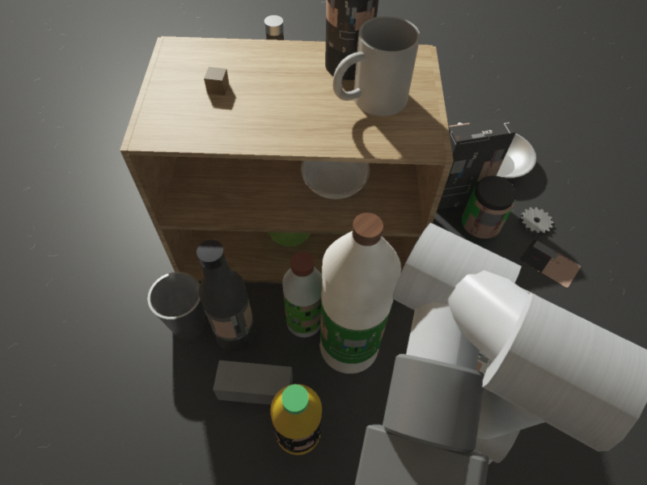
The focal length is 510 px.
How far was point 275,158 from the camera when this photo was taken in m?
0.57

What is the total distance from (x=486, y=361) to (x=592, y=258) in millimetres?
289

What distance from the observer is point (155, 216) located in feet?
2.21

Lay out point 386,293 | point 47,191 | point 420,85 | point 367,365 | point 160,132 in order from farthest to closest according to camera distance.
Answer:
point 47,191 > point 367,365 > point 420,85 > point 160,132 > point 386,293

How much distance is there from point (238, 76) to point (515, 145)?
579 millimetres

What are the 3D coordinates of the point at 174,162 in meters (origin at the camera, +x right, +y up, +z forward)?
(-0.220, 0.118, 0.749)

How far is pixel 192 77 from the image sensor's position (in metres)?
0.64

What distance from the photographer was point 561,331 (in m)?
0.33

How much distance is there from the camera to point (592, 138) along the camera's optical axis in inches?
39.84

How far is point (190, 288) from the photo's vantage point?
2.424ft

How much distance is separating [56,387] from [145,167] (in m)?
0.35

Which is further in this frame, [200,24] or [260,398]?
[200,24]

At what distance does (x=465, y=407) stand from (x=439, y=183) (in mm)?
294

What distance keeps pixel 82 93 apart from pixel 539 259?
37.45 inches

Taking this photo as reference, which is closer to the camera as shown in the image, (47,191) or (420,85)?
(420,85)

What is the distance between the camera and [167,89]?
0.63m

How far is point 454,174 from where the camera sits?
828 millimetres

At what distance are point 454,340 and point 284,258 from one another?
47.0 cm

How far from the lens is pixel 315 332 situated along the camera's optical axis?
0.77 metres

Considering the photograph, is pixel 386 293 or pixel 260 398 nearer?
pixel 386 293

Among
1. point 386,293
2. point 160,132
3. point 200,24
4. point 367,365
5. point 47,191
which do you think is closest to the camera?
point 386,293

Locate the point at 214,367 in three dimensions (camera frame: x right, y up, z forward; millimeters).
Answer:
(-158, -182, 740)

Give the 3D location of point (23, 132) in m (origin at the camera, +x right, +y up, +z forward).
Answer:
(-0.586, 0.214, 0.993)
